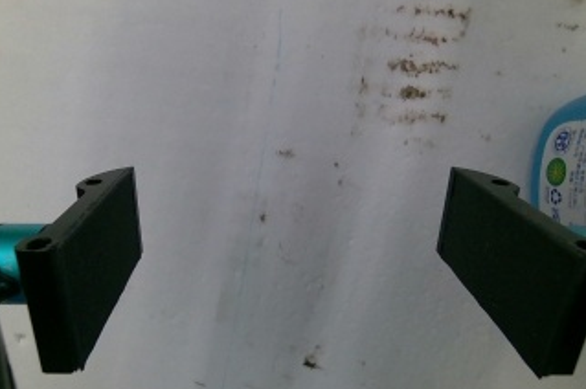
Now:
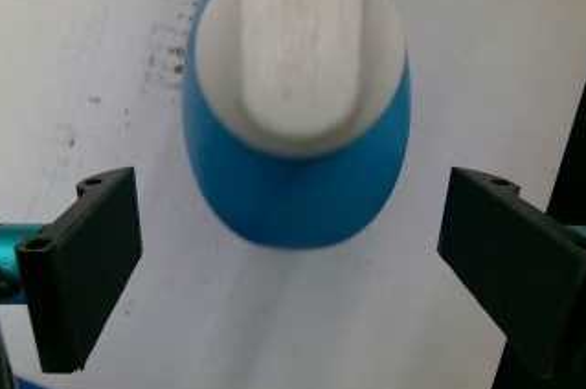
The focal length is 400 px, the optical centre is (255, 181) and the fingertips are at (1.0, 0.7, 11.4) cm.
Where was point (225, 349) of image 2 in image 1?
out of view
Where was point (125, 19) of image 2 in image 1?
[313, 25]
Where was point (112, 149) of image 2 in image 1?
[323, 220]
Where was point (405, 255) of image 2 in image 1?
out of view
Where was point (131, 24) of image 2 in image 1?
[323, 33]
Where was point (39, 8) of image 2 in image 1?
[178, 27]
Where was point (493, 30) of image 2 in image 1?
out of view
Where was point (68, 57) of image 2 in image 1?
[237, 96]
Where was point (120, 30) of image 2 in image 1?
[307, 44]
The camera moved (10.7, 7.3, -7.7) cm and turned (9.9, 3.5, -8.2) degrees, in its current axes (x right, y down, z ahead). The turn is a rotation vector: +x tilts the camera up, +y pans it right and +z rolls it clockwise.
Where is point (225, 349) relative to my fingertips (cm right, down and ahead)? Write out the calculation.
In image 1: out of view, so can't triangulate
Depth by eye: about 24.4 cm
Right of the camera = (x - centre x) * depth / focal length = (225 - 255) * 24.4 / 400 = -1.8 cm
Down from the camera = (y - centre y) * depth / focal length = (349 - 181) * 24.4 / 400 = 10.2 cm
Offset = (right, down, depth) - fingertips = (-1.8, 10.2, 24.4) - (1.0, 0.7, 11.4) = (-2.8, 9.5, 13.0) cm
Between the fingers? no
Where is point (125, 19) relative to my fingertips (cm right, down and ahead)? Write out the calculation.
In image 1: (313, 25)
Lens distortion: small
Corrected for the turn = (313, 25) rotated by (-9.9, -3.5, 8.2) degrees = (302, 108)
Parallax in x = 302 - 125 = 177 px
Pixels from centre = 302 - 255 = 47 px
Depth = (focal length * move right - pixels from centre * move ahead) / parallax = (400 * 10.7 - 47 * (-7.7)) / 177 = (4280 - (-361.9)) / 177 = 4641.9 / 177 = 26.2 cm
Right of the camera = (x - centre x) * depth / focal length = (125 - 255) * 26.2 / 400 = -8.5 cm
Down from the camera = (y - centre y) * depth / focal length = (19 - 181) * 26.2 / 400 = -10.6 cm
Offset = (right, down, depth) - fingertips = (-8.5, -10.6, 26.2) - (1.0, 0.7, 11.4) = (-9.5, -11.3, 14.8) cm
Between the fingers? no
